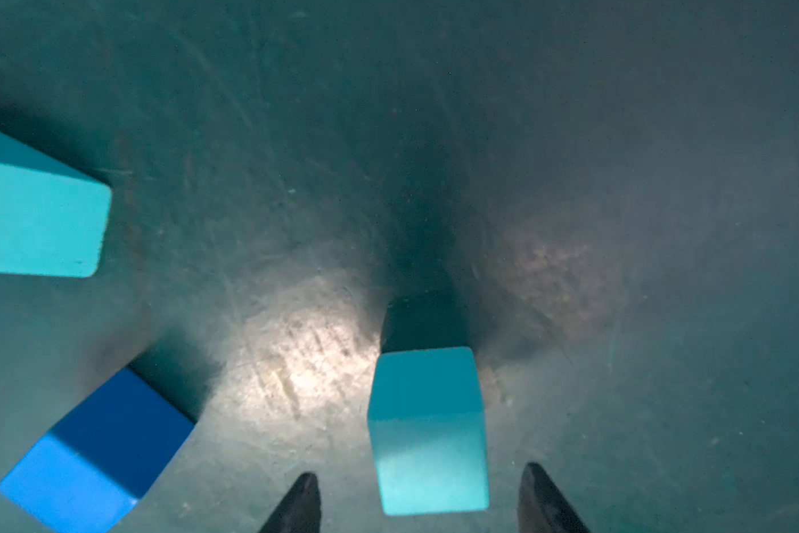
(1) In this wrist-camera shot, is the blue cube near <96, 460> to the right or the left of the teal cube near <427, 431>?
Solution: left
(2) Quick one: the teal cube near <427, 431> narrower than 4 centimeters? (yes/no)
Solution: Yes
